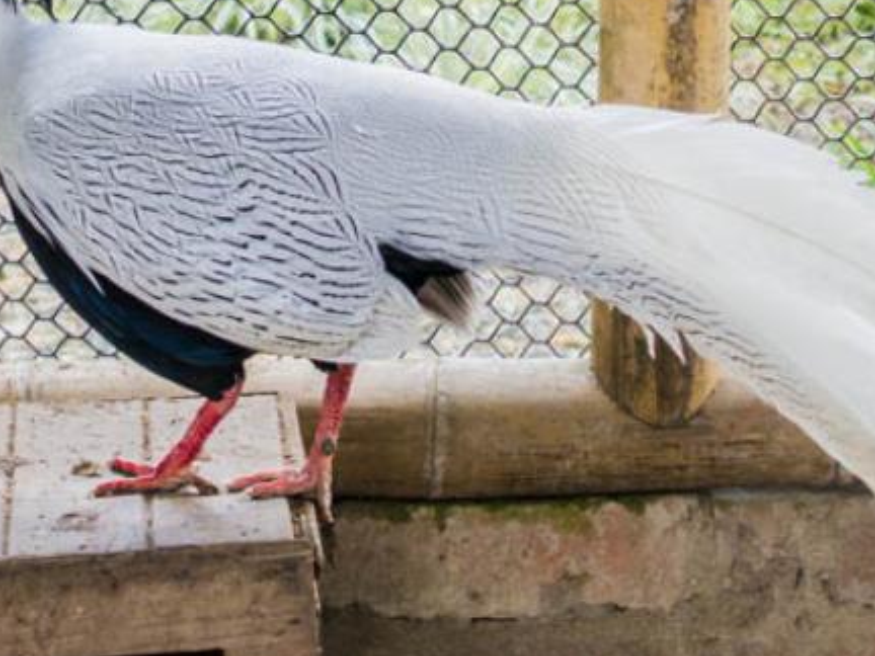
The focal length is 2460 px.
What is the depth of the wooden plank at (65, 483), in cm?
245.9
